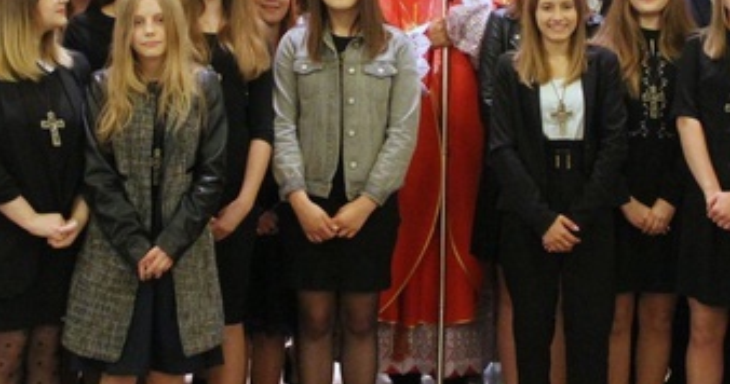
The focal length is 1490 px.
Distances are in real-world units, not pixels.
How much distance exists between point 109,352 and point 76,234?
304 mm

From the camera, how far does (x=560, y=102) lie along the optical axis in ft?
13.1

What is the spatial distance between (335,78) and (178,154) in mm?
558

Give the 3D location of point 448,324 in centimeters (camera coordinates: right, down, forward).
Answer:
(26, 41, 464)

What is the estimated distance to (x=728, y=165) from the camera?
3.91 meters

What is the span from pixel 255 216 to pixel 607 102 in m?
1.00

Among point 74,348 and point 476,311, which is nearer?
point 74,348

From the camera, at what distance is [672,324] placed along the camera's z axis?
437 centimetres

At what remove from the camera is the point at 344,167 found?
161 inches

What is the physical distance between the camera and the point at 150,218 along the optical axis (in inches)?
148

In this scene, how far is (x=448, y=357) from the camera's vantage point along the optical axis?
466 centimetres

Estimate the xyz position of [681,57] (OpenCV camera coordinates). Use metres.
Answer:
(0.86, -0.37, 4.01)

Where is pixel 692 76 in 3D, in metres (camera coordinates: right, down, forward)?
(0.88, -0.31, 3.95)

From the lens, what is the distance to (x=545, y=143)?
158 inches

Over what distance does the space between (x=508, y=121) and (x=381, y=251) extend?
0.51 metres

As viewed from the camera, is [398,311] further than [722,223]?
Yes

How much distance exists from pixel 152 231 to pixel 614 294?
1.26 m

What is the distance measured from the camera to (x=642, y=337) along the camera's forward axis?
4.21 metres

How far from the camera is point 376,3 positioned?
4.13m

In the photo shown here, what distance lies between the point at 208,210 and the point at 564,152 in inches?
38.1
